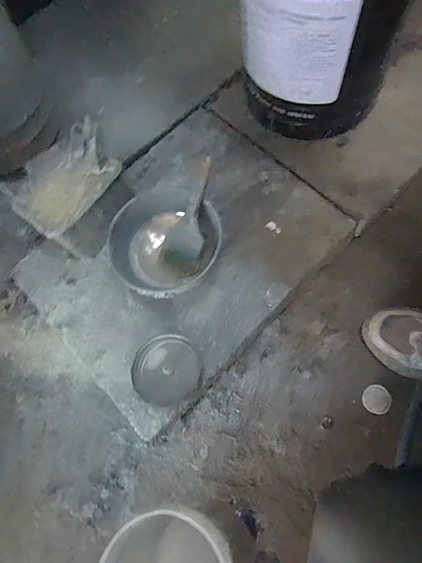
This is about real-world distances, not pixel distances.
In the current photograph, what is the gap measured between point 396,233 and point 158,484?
590 mm

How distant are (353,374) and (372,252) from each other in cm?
22.2

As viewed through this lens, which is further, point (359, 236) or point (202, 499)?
point (359, 236)

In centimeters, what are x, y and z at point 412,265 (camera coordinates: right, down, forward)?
(36.7, -2.8, 58.0)

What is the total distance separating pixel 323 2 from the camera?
40.3 centimetres

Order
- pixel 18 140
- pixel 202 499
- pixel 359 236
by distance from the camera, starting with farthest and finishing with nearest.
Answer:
pixel 18 140
pixel 359 236
pixel 202 499

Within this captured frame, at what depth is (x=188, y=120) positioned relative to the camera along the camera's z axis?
26.62 inches

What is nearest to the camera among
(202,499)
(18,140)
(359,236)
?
(202,499)

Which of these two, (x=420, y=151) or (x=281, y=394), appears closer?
(x=281, y=394)

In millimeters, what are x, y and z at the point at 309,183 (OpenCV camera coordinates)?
(180, -176, 595)

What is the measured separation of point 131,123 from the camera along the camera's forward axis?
756 mm

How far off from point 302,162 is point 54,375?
584 millimetres

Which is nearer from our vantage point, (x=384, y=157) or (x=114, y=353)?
(x=114, y=353)

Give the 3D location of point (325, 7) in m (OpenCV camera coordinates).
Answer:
(0.141, -0.333, 0.407)

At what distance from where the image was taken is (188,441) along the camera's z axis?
53.6cm

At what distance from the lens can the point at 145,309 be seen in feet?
1.798

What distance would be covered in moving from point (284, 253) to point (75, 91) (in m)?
0.546

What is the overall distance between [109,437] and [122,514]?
11.2 cm

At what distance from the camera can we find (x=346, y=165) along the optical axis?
1.971 ft

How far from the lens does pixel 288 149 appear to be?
0.614 meters

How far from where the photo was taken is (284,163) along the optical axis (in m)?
0.612

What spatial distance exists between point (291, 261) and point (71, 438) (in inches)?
18.27

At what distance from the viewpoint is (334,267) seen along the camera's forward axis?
0.585 metres
